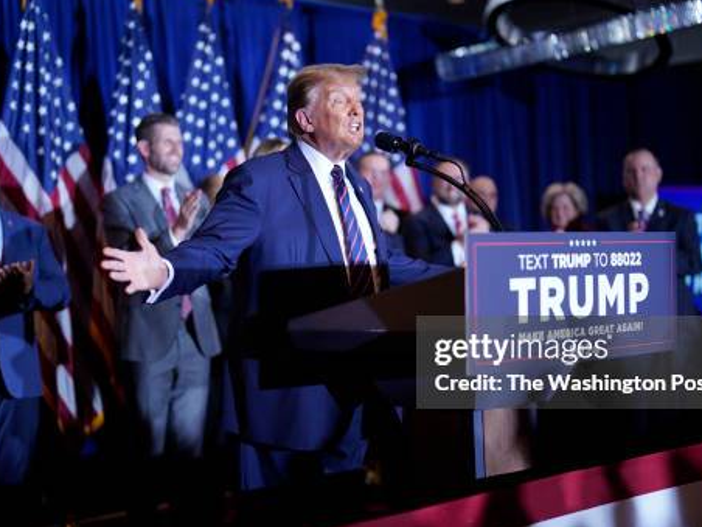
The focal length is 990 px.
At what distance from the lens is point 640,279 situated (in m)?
2.27

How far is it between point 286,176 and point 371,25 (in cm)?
451

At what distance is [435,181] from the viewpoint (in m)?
5.84

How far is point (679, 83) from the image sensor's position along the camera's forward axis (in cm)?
917

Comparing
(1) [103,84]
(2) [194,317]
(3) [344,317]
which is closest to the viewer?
(3) [344,317]

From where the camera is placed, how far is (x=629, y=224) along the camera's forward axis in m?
5.05

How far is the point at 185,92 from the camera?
5323 millimetres

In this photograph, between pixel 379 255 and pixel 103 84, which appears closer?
pixel 379 255

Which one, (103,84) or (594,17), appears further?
(594,17)

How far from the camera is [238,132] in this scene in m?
5.70

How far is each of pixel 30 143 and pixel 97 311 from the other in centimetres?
87

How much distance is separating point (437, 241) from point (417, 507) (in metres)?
3.49

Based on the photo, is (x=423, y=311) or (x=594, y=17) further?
(x=594, y=17)

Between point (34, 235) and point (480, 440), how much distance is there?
244 centimetres

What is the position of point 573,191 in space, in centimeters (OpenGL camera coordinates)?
(139, 44, -619)

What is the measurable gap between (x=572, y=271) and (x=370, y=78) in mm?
4419

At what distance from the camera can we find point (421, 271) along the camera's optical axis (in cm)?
257

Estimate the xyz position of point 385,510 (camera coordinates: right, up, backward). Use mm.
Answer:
(67, -478, -1921)

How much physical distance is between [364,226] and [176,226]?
170 cm

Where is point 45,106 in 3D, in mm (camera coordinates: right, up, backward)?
(-1466, 753, -4719)

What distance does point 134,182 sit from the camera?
4319 millimetres

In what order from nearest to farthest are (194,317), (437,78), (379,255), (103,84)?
(379,255)
(194,317)
(103,84)
(437,78)

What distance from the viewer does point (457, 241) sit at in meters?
5.37
